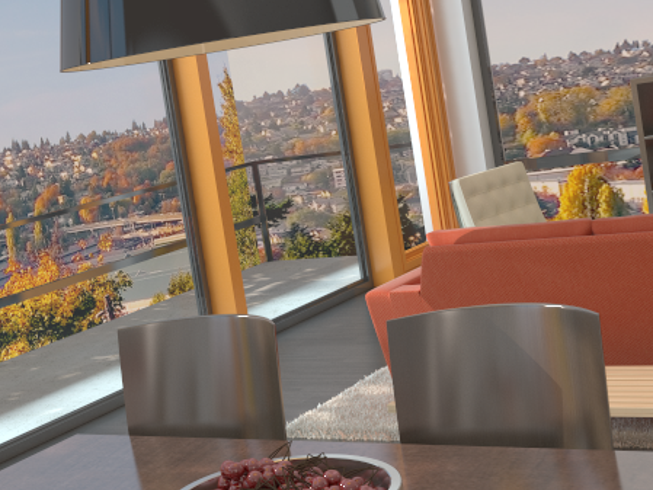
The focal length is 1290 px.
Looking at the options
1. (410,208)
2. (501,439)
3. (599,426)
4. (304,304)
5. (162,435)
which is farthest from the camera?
(410,208)

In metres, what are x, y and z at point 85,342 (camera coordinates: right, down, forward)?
(-1.22, 0.49, 6.46)

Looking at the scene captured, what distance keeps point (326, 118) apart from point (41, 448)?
139 inches

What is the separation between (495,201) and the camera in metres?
7.40

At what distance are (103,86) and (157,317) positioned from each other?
1.29 metres

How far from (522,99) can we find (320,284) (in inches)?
97.3

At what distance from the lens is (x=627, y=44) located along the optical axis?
9.47 metres

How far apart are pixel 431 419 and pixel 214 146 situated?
449 cm

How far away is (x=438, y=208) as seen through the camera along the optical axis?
9.96m

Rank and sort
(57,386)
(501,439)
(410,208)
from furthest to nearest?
(410,208) > (57,386) > (501,439)

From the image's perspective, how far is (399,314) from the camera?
5192mm

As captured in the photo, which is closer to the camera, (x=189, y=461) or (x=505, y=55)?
(x=189, y=461)

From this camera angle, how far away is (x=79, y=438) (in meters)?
3.27

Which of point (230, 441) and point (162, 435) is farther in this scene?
point (162, 435)

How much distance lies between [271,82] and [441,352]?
17.8 ft

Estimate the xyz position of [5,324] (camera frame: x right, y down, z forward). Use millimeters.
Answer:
(-1506, 379, 5969)

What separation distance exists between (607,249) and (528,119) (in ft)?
17.6

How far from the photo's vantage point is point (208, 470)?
9.33ft

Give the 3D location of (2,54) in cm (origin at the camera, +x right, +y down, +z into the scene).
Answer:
(-156, -91, 605)

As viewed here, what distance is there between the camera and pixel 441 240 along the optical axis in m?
5.08

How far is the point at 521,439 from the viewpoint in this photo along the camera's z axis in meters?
2.88

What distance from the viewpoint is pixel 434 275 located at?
199 inches

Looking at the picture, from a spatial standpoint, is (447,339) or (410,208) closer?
(447,339)
